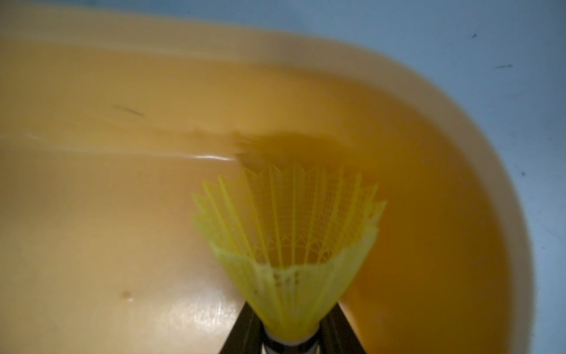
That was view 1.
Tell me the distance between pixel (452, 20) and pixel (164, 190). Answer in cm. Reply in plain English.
Somewhere around 16.2 cm.
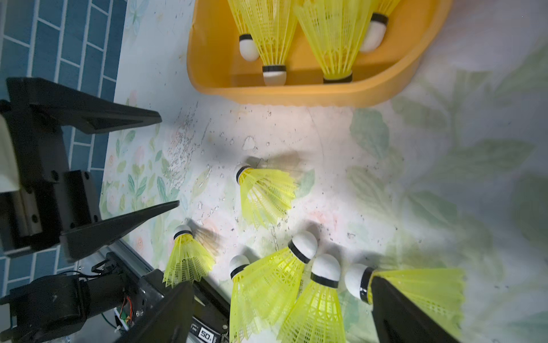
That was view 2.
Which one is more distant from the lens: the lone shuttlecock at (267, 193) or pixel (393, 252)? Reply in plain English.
The lone shuttlecock at (267, 193).
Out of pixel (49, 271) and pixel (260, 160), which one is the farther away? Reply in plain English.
Pixel (49, 271), it's more distant.
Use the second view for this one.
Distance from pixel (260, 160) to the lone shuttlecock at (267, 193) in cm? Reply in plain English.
Roughly 4.7 cm.
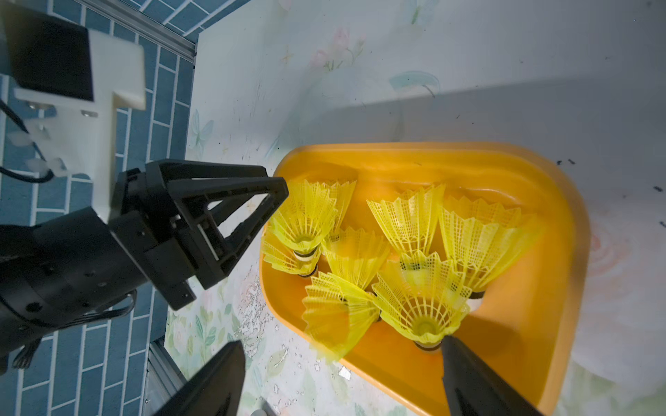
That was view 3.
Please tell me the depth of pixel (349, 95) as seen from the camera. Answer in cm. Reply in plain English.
It's roughly 28.5 cm from the lens.
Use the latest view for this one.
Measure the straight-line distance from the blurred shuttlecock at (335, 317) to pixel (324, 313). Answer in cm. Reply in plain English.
The distance is about 1.1 cm.
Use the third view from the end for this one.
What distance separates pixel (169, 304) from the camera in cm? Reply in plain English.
Its depth is about 9.6 cm.
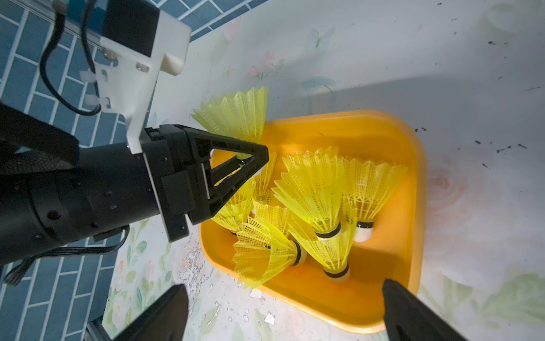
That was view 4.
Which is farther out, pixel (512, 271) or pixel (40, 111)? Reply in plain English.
Pixel (40, 111) lies farther out.
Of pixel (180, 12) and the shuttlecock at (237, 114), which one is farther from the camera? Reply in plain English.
That's pixel (180, 12).
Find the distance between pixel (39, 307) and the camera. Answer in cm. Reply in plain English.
It's about 51.7 cm away.
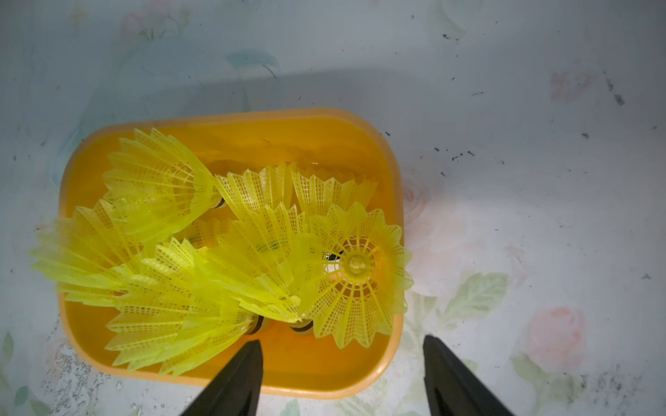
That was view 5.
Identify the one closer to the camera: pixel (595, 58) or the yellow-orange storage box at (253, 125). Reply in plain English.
It's the yellow-orange storage box at (253, 125).
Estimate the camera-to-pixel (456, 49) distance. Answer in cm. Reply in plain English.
Close to 19.7 cm.
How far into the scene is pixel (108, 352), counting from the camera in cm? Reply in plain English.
Around 17.3 cm.
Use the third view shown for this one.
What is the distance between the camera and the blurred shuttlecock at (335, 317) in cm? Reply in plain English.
Roughly 21.3 cm from the viewpoint.
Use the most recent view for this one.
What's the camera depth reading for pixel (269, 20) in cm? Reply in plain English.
22.5 cm or so.
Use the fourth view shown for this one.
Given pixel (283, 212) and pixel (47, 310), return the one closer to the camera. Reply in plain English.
Should be pixel (283, 212).
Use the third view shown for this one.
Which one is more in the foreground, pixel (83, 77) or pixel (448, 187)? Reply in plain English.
The nearer one is pixel (83, 77).
